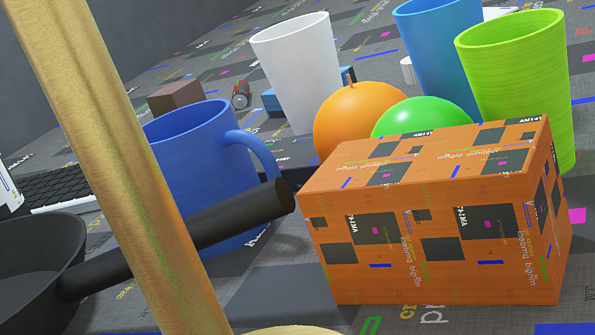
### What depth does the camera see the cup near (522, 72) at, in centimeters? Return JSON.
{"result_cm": 40.8}

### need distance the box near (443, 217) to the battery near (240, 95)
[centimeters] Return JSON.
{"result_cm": 54.7}

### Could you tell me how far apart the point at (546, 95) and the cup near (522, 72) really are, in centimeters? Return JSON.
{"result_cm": 2.3}

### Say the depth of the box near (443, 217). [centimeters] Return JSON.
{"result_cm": 33.2}

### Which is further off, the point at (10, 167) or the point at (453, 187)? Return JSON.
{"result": "point at (10, 167)"}

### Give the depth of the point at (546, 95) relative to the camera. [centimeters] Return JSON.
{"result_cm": 41.6}

